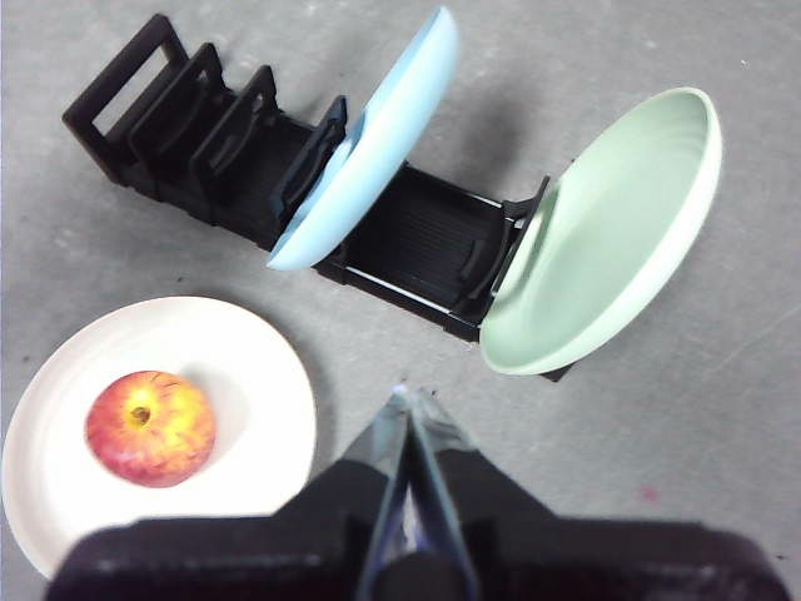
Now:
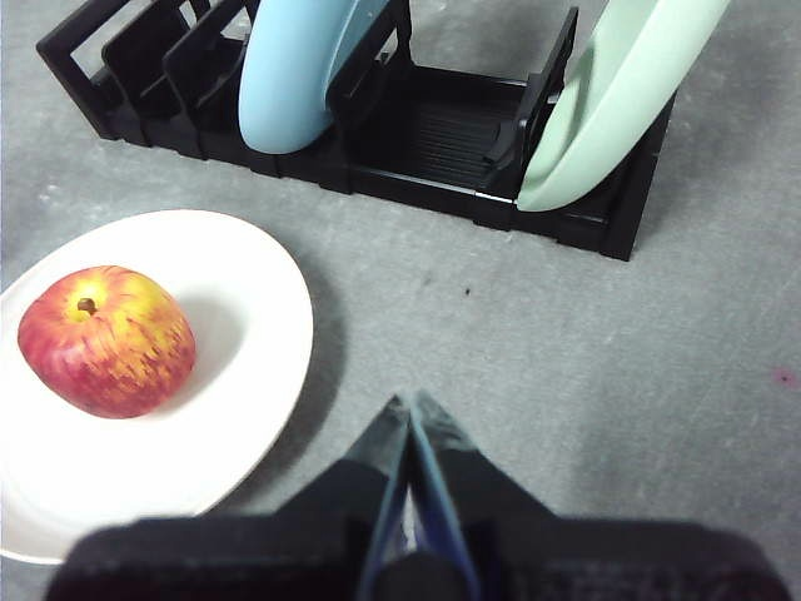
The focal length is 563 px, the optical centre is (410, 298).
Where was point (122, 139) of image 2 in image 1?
[132, 187]
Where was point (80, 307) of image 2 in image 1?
[136, 416]
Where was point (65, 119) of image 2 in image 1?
[73, 152]
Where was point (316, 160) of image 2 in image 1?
hidden
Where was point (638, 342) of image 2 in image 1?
[554, 454]
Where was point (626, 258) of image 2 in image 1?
[555, 380]
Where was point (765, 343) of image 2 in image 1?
[640, 465]
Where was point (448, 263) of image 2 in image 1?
[421, 364]
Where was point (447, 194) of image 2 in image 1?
[425, 307]
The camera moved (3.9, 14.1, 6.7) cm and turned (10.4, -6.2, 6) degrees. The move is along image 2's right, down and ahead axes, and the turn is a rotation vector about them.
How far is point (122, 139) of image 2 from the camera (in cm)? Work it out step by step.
Match in image 1: (132, 187)
Lens distortion: small
With the camera's turn undone = (132, 187) rotated by (-10.4, 6.2, -6) degrees = (203, 318)
Disparity in y = 318 - 139 = 179 px
Pixels from centre = 318 - 298 = 20 px
Depth = (focal length * move down - pixels from centre * move ahead) / disparity = (563 * 14.1 - 20 * 6.7) / 179 = (7938.3 - 134) / 179 = 7804.3 / 179 = 43.6 cm
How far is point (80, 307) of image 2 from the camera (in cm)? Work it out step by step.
Match in image 1: (136, 416)
Lens distortion: small
With the camera's turn undone = (136, 416) rotated by (-10.4, 6.2, -6) degrees = (213, 546)
Disparity in y = 546 - 307 = 239 px
Pixels from centre = 546 - 298 = 248 px
Depth = (focal length * move down - pixels from centre * move ahead) / disparity = (563 * 14.1 - 248 * 6.7) / 239 = (7938.3 - 1661.6) / 239 = 6276.7 / 239 = 26.3 cm
